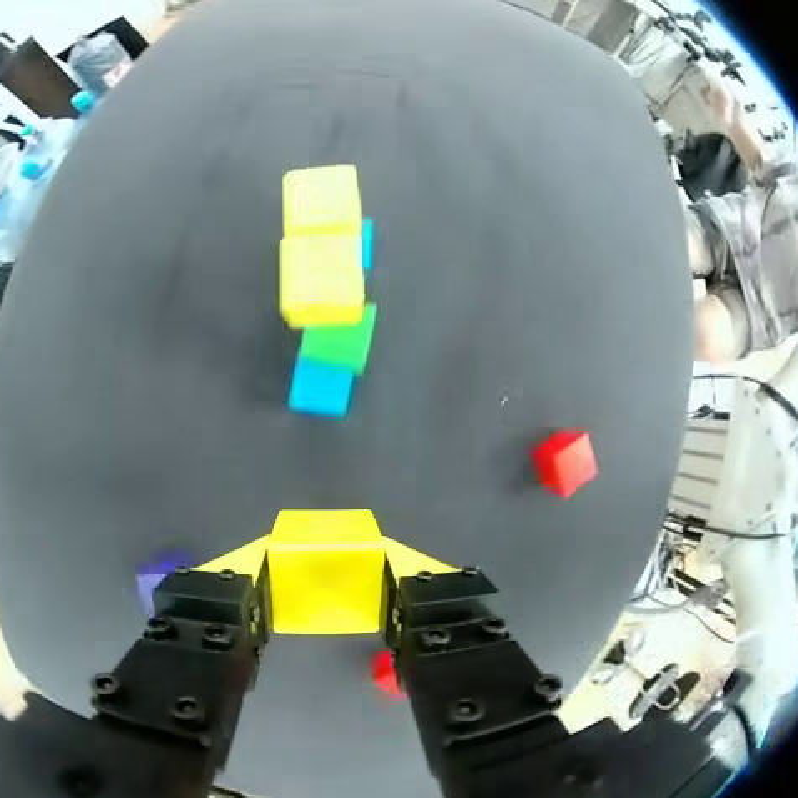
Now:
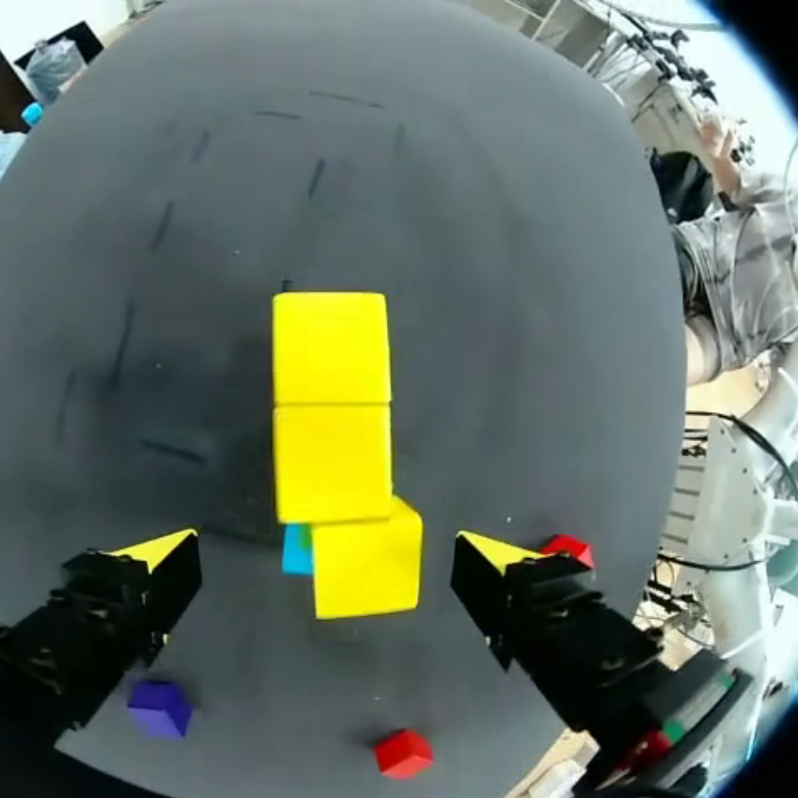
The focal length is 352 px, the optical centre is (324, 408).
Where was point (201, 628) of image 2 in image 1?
[218, 489]
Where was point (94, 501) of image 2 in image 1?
[142, 372]
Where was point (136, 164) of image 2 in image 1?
[190, 127]
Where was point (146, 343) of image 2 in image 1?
[198, 247]
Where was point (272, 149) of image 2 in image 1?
[299, 112]
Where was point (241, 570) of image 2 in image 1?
[259, 426]
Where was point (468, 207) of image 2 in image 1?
[459, 149]
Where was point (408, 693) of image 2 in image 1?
hidden
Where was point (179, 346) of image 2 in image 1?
[224, 248]
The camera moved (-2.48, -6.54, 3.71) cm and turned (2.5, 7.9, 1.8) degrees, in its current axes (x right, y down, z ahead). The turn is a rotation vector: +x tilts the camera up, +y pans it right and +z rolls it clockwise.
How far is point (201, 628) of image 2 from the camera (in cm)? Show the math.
Match in image 1: (218, 489)
Lens distortion: too large to triangulate
Depth by eye ≈ 17.1 cm
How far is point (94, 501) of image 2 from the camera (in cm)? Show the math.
Match in image 1: (142, 372)
Lens distortion: too large to triangulate
Depth by eye ≈ 16.8 cm
